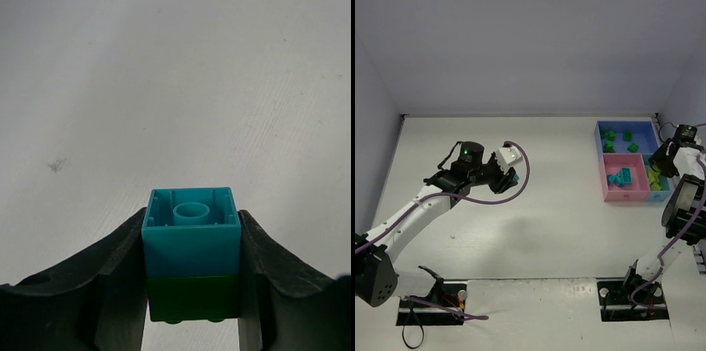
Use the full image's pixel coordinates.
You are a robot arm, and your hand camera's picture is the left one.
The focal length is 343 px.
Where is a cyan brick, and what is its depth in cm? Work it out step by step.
Pixel: (192, 238)
Opposite edges: (142, 233), (240, 231)
Size in the image = sqrt((240 - 142)^2 + (233 - 231)^2) = 98 px
Real size: about 3.1 cm
Distance from the camera = focal length * real size / size in the image = 343 * 3.1 / 98 = 10.8 cm
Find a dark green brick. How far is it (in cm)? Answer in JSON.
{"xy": [192, 297], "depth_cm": 11.6}
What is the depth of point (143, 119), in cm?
35.3
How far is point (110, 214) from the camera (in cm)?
33.8
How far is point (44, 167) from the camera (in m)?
0.353
